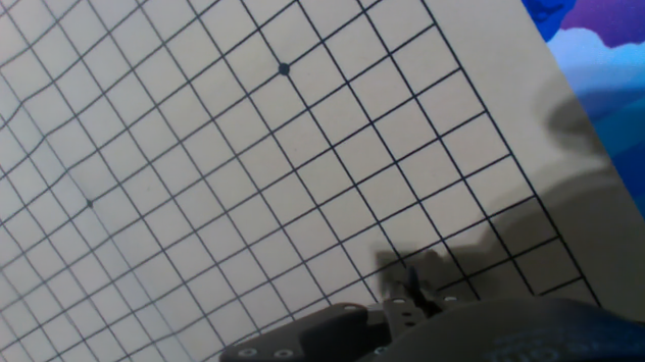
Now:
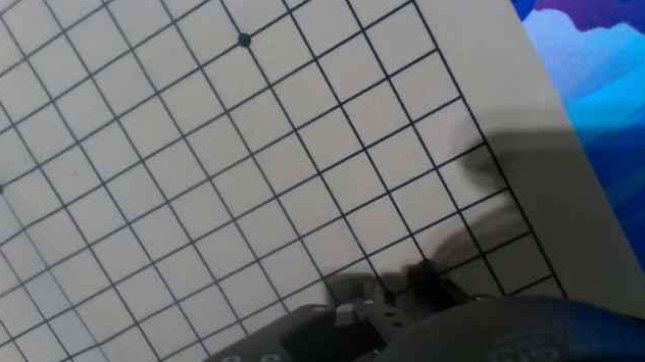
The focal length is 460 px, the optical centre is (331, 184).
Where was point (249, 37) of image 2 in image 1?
[288, 66]
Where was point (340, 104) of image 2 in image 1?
[371, 122]
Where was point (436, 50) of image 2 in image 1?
[459, 69]
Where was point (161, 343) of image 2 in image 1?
[226, 332]
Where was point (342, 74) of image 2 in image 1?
[372, 95]
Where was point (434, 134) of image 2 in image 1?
[460, 146]
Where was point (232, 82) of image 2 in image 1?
[275, 106]
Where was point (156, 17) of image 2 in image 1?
[208, 53]
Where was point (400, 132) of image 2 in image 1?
[428, 146]
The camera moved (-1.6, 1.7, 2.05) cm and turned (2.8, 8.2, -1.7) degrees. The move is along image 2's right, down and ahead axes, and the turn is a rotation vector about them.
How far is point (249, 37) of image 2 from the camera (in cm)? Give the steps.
Match in image 1: (288, 66)
Lens distortion: small
Corrected for the turn = (288, 66) rotated by (-2.8, -8.2, 1.7) degrees = (224, 85)
Parallax in y = 85 - 37 = 48 px
Pixels from centre = 85 - 184 = -99 px
Depth = (focal length * move down - pixels from centre * move ahead) / parallax = (460 * 1.7 - (-99) * 2.05) / 48 = (782 - (-202.95)) / 48 = 984.95 / 48 = 20.5 cm
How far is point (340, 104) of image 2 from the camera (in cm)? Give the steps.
Match in image 1: (371, 122)
Lens distortion: small
Corrected for the turn = (371, 122) rotated by (-2.8, -8.2, 1.7) degrees = (306, 145)
Parallax in y = 145 - 104 = 41 px
Pixels from centre = 145 - 184 = -39 px
Depth = (focal length * move down - pixels from centre * move ahead) / parallax = (460 * 1.7 - (-39) * 2.05) / 41 = (782 - (-79.95)) / 41 = 861.95 / 41 = 21.0 cm
